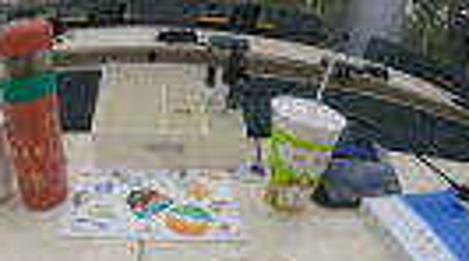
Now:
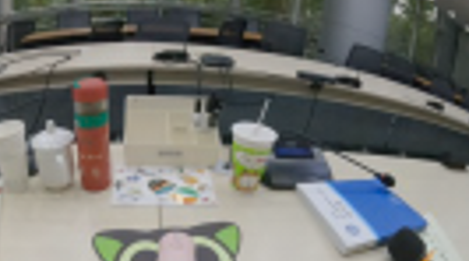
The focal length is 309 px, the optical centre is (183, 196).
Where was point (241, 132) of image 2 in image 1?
[289, 111]
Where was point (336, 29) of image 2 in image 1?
[352, 22]
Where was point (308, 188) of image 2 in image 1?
[379, 207]
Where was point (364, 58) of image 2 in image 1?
[383, 51]
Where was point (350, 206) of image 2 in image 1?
[437, 235]
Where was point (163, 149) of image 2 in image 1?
[155, 142]
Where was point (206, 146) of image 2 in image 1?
[223, 135]
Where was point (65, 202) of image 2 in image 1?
out of view
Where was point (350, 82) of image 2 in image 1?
[378, 73]
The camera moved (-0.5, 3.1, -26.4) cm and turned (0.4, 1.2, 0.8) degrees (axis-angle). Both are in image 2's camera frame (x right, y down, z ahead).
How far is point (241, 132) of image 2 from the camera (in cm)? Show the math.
In image 1: (289, 111)
Lens distortion: too large to triangulate
Depth by eye: about 58.3 cm
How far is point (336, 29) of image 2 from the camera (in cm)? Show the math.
In image 1: (352, 22)
Lens distortion: too large to triangulate
Depth by eye: about 327.1 cm
